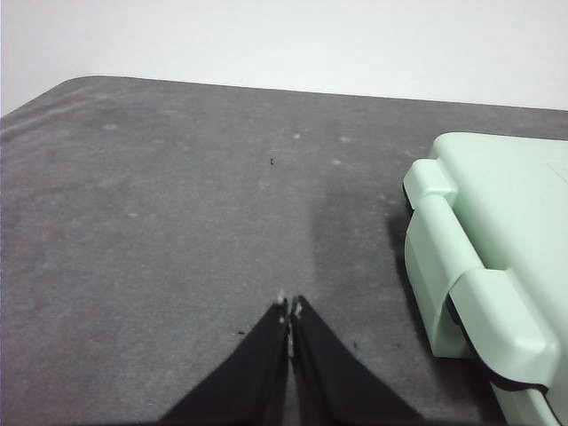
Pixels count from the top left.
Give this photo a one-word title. Emptiness
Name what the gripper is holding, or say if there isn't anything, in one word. Nothing
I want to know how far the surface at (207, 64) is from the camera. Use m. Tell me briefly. 0.669 metres, roughly.
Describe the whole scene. A mostly empty dark grey surface stretches toward a plain white background. A pale mint-green object with smooth, rounded edges and a raised handle-like part sits at the right, partly out of view. The dark tips of a gripper reach in from the bottom.
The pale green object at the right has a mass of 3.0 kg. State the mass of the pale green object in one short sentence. The pale green object has a mass of 3.0 kg.
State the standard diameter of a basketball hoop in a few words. 18 inches, about 46 cm
